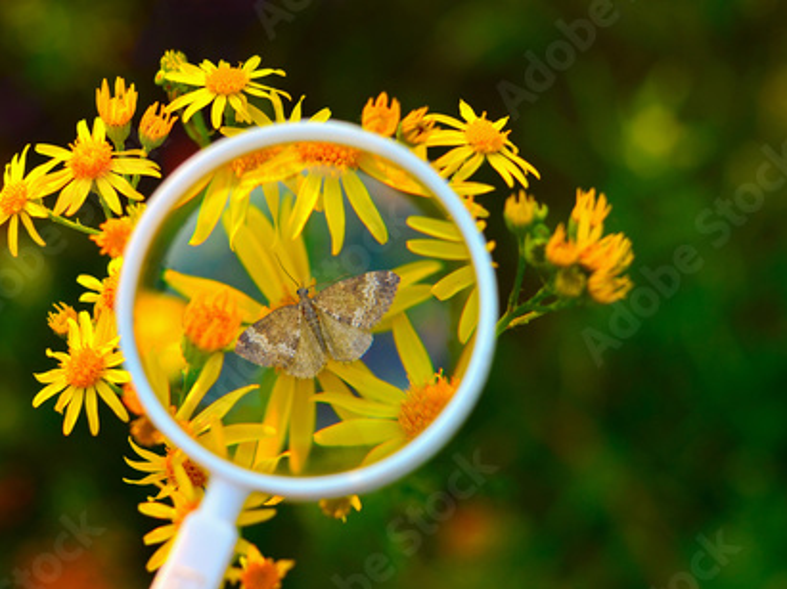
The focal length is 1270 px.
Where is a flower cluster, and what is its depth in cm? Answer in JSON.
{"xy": [278, 270], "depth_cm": 17.6}
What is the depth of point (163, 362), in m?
0.175
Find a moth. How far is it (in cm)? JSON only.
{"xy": [320, 326], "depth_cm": 17.4}
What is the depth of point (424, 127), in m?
0.192
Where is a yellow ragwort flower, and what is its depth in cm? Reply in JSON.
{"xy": [387, 400], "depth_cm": 17.4}
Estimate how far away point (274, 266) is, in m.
0.176
